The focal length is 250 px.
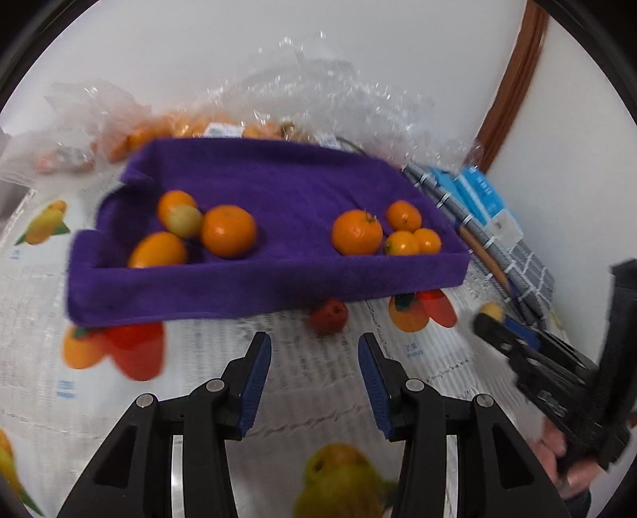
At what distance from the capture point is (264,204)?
22.5 centimetres

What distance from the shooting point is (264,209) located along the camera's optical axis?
8.69 inches

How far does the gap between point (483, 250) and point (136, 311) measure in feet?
1.188

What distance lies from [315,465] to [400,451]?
0.054 metres

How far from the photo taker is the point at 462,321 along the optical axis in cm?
20.7

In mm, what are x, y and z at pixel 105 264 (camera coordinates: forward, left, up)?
(102, 119, 7)

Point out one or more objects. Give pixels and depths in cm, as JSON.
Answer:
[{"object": "small red fruit", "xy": [329, 316], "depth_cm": 14.9}, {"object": "purple towel-lined tray", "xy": [254, 279], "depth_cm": 13.6}]

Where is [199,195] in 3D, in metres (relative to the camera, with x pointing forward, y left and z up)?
(0.209, 0.111, 0.078)

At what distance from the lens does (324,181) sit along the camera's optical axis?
0.955 ft

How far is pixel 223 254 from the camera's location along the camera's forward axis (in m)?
0.160

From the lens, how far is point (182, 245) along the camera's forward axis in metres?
0.141

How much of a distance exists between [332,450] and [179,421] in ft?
0.288

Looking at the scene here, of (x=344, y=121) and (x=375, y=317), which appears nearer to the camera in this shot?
(x=375, y=317)

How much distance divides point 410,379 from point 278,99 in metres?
0.409

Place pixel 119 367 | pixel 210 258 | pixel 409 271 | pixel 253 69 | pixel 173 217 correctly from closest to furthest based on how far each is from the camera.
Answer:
1. pixel 119 367
2. pixel 173 217
3. pixel 210 258
4. pixel 409 271
5. pixel 253 69

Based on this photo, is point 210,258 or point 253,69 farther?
point 253,69

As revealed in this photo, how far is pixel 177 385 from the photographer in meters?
0.110

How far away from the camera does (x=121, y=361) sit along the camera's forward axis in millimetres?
103
